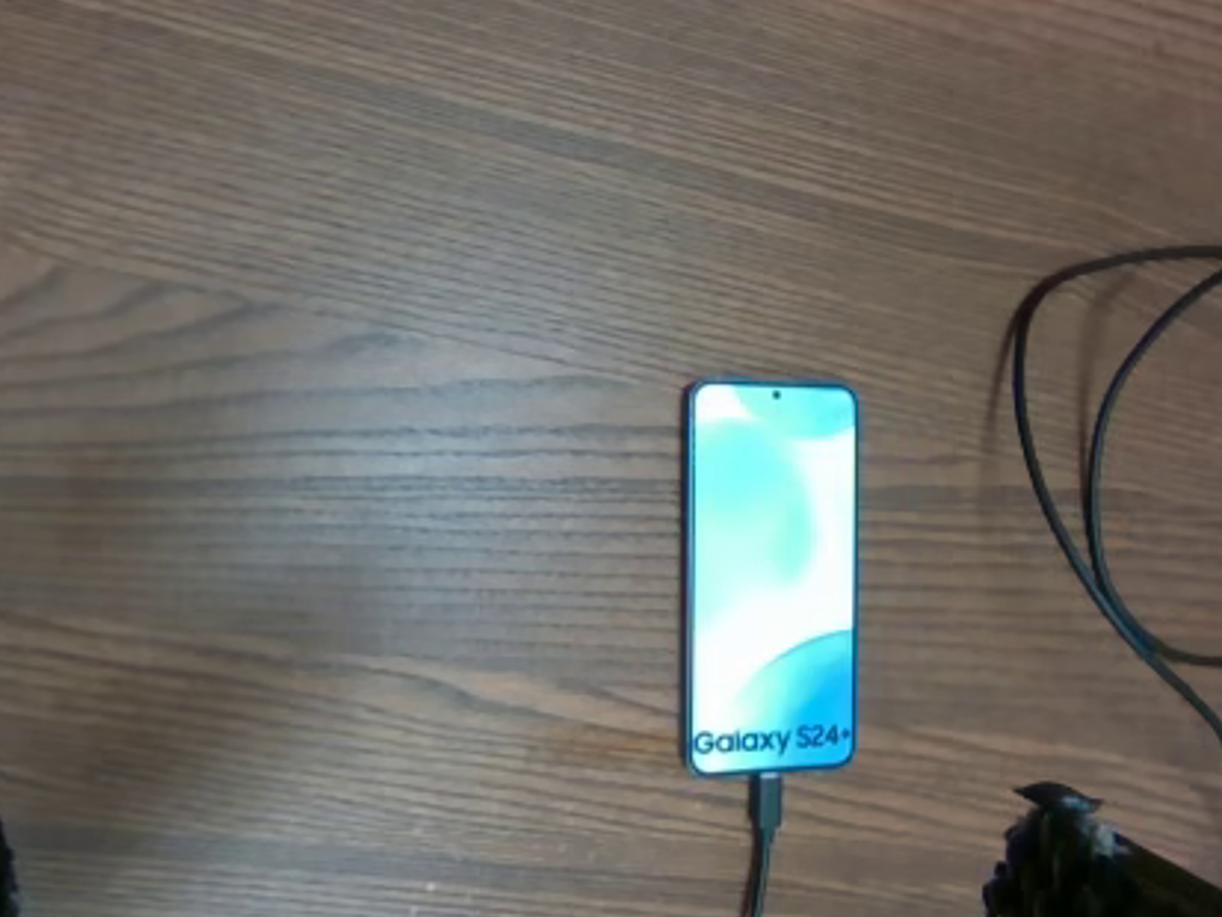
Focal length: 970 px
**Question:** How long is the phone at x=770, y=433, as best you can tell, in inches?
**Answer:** 6.2 inches

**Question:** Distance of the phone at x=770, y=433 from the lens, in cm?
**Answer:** 38.7 centimetres

